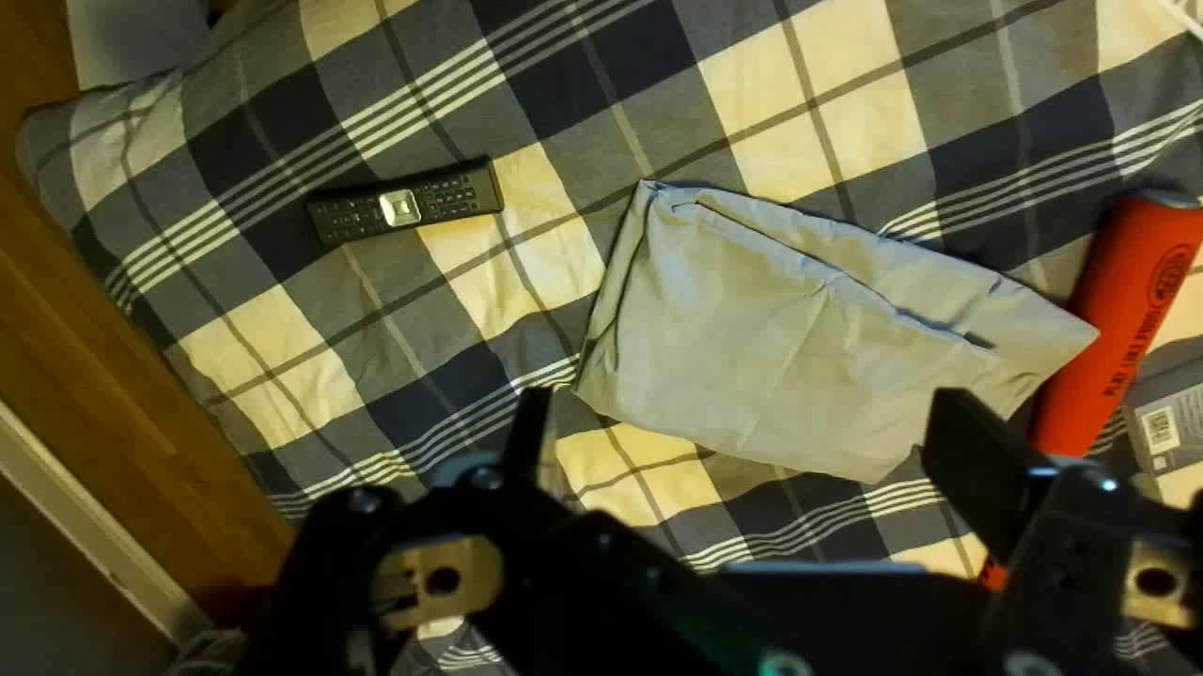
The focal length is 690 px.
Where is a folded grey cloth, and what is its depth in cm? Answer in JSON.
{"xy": [788, 328], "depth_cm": 68.9}
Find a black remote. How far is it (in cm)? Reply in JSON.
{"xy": [404, 201], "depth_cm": 65.6}
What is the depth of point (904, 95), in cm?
60.3
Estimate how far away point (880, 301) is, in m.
0.670
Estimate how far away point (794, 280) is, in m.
0.668
